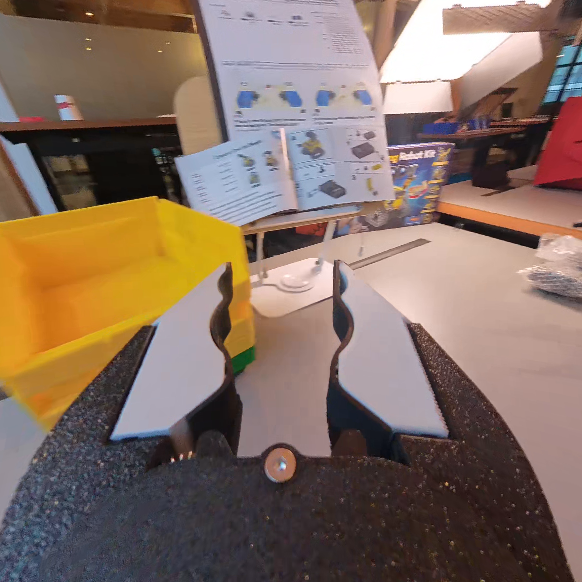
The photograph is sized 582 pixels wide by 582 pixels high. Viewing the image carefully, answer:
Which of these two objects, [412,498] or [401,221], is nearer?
[412,498]

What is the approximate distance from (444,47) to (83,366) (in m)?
0.818

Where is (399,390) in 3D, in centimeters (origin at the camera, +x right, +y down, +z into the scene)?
(2.8, 2.6, 7.1)

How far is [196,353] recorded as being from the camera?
0.266 feet

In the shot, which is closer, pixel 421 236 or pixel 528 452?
pixel 528 452

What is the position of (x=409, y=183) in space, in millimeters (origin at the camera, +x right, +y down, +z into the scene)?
(330, -300, 765)

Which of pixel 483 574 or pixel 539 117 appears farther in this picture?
pixel 539 117

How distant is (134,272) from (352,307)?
0.455 meters

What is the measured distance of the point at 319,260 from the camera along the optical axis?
23.79 inches

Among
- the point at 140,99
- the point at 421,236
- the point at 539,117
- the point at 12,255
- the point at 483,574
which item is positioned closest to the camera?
the point at 483,574

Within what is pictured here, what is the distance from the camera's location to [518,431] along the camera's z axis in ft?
0.971

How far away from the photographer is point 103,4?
8.747 feet

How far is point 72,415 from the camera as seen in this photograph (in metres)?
0.064

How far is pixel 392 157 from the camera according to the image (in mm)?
718

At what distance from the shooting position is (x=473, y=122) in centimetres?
301.9

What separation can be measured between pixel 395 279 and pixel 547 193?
0.713 meters

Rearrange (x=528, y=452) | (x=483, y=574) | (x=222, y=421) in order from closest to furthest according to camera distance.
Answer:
(x=483, y=574) < (x=222, y=421) < (x=528, y=452)

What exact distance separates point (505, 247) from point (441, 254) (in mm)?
176

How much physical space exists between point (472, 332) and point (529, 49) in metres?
0.527

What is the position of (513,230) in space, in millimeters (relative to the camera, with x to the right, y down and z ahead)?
(572, -157, 705)

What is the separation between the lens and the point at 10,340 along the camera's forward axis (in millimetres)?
221

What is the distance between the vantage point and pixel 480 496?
5.1 centimetres

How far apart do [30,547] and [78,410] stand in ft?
0.086
